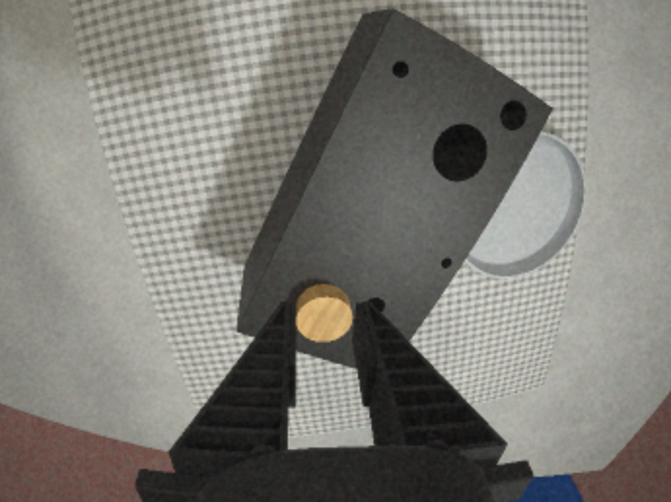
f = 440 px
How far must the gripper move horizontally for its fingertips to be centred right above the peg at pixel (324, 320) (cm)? Approximately 5.4 centimetres.
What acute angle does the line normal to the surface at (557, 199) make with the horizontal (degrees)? Approximately 90 deg.
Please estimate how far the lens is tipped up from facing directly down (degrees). Approximately 29 deg.
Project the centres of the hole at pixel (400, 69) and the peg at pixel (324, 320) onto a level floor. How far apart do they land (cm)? Approximately 13.8 centimetres.
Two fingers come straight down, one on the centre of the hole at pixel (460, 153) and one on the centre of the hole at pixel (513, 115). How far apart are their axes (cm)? Approximately 3.6 centimetres.
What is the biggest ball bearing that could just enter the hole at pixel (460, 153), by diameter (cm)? Approximately 3.2 centimetres.
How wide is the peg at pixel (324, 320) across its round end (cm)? Approximately 3.1 centimetres.
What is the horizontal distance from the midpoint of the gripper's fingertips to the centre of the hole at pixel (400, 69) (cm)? Approximately 9.1 centimetres.
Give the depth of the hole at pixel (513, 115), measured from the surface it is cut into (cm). Approximately 2.0 centimetres.
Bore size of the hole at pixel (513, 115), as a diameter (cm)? Approximately 1.7 centimetres.
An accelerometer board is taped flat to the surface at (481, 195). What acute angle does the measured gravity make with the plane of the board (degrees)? Approximately 90 deg.
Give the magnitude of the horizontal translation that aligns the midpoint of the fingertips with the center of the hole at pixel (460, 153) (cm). Approximately 8.7 centimetres.
